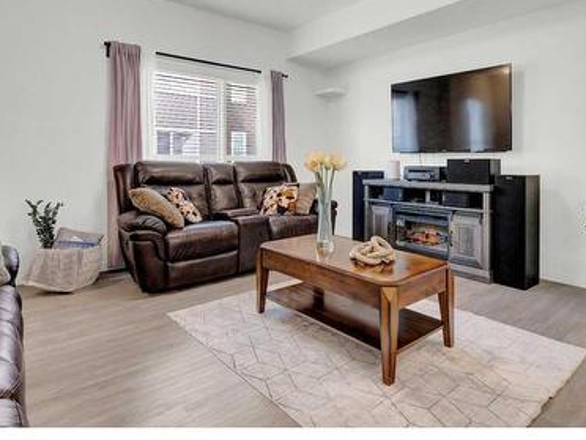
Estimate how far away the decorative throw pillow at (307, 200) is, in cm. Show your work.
Opposite edges: (309, 182), (304, 214)
Real size ~ 34.1 cm
Size in pixels = sqrt((309 - 304)**2 + (214 - 182)**2) = 32 px
Focal length ~ 380 px
Distance from the camera = focal length * real size / size in pixels = 380 * 34.1 / 32 = 404.9 cm
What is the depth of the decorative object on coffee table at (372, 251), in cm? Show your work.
Opposite edges: (349, 254), (396, 254)
Real size ~ 25.5 cm
Size in pixels = 396 - 349 = 47 px
Distance from the camera = focal length * real size / size in pixels = 380 * 25.5 / 47 = 206.2 cm
